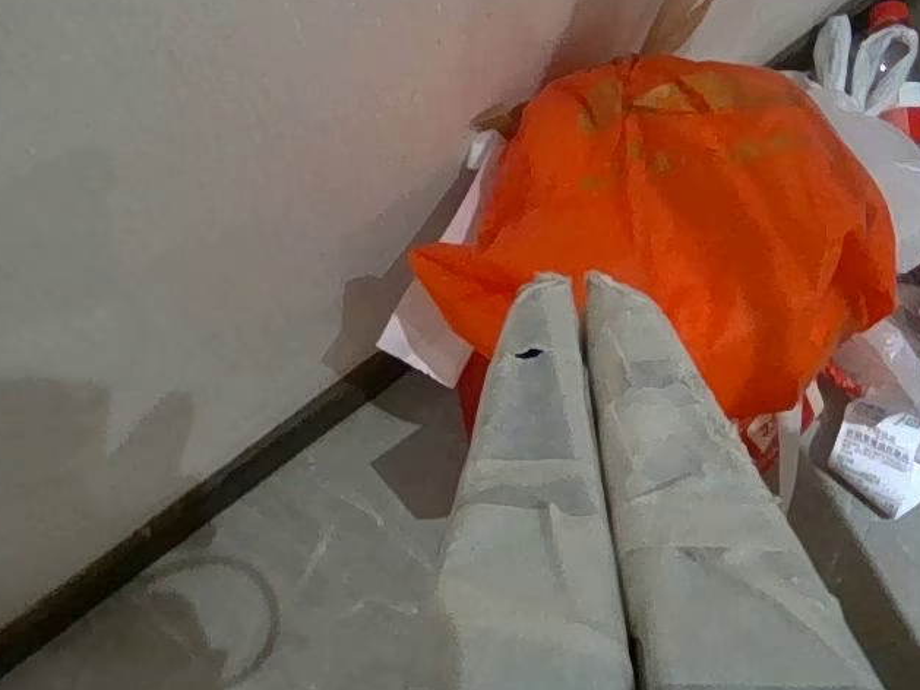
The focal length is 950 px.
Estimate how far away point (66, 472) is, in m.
0.534
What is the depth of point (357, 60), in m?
0.414
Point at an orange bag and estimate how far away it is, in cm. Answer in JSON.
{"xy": [713, 183], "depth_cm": 45.7}
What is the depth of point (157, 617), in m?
0.692
